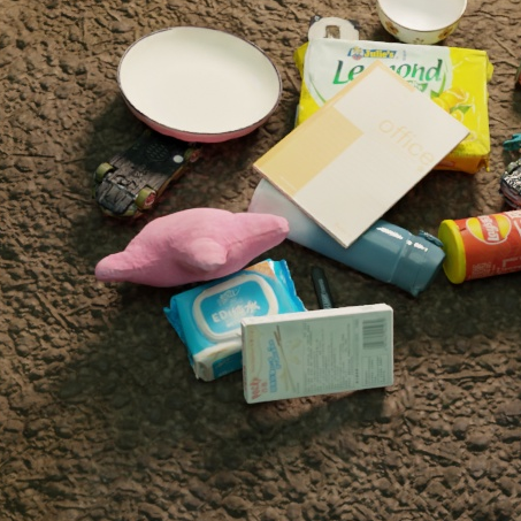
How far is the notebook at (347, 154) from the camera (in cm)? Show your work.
Edges: (302, 212), (426, 95)
Physical size parallel to the image plane ≈ 19.0 cm
Size in pixels = sqrt((426 - 302)^2 + (212 - 95)^2) = 170 px
Focal length ≈ 1060 px
Distance from the camera = focal length * physical size / size in pixels = 1060 * 19.0 / 170 = 118.5 cm
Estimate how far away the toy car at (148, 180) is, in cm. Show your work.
Edges: (107, 215), (182, 141)
Physical size parallel to the image plane ≈ 12.1 cm
Size in pixels = sqrt((182 - 107)^2 + (215 - 141)^2) = 105 px
Distance from the camera = focal length * physical size / size in pixels = 1060 * 12.1 / 105 = 122.2 cm
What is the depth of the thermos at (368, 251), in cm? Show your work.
Edges: (254, 189), (437, 271)
Physical size parallel to the image plane ≈ 22.2 cm
Size in pixels = sqrt((437 - 254)^2 + (271 - 189)^2) = 201 px
Distance from the camera = focal length * physical size / size in pixels = 1060 * 22.2 / 201 = 117.1 cm
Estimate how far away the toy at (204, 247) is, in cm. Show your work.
Edges: (96, 264), (289, 230)
Physical size parallel to the image plane ≈ 20.7 cm
Size in pixels = sqrt((289 - 96)^2 + (264 - 230)^2) = 196 px
Distance from the camera = focal length * physical size / size in pixels = 1060 * 20.7 / 196 = 111.9 cm
